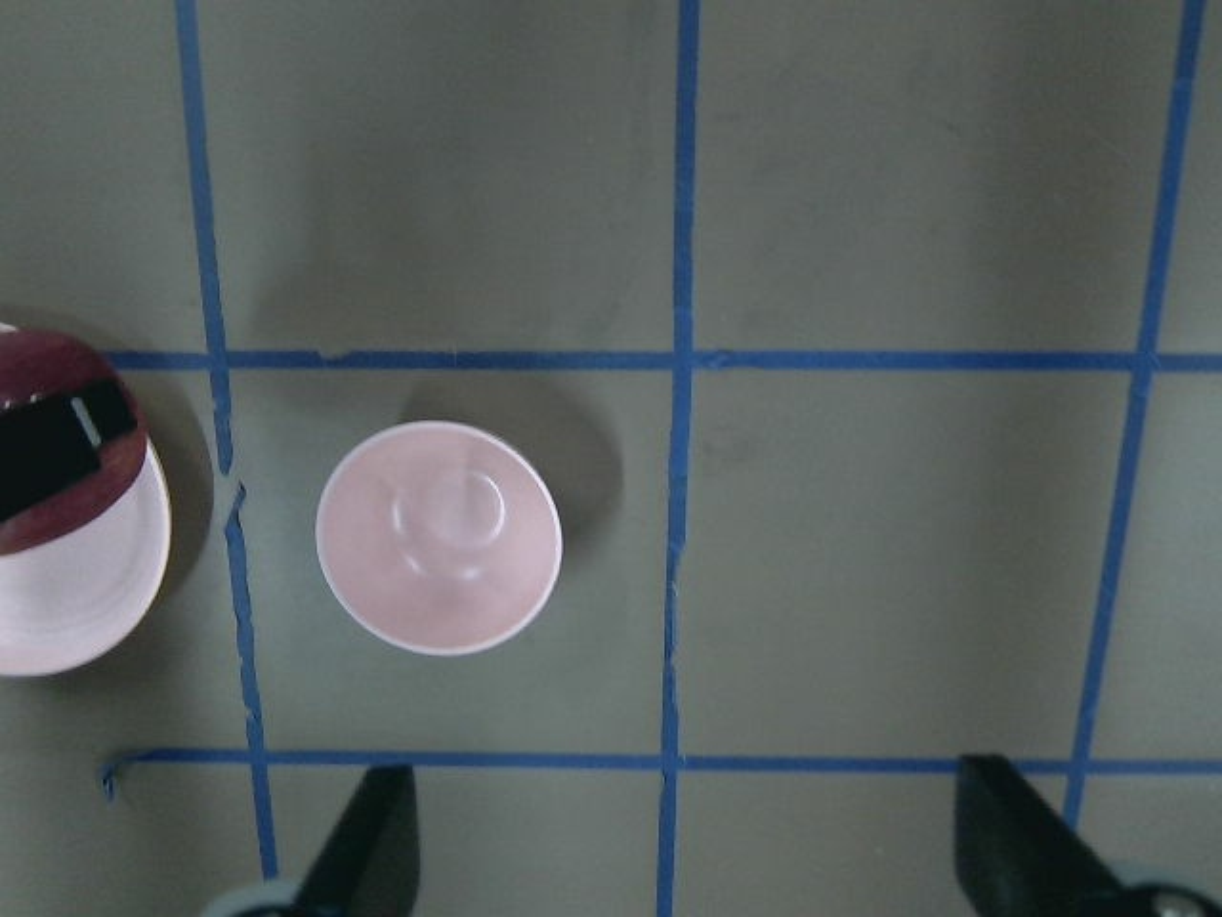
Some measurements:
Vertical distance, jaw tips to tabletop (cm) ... 32
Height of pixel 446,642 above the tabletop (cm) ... 5
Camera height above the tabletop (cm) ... 46
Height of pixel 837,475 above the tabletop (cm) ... 0
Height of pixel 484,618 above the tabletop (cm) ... 3
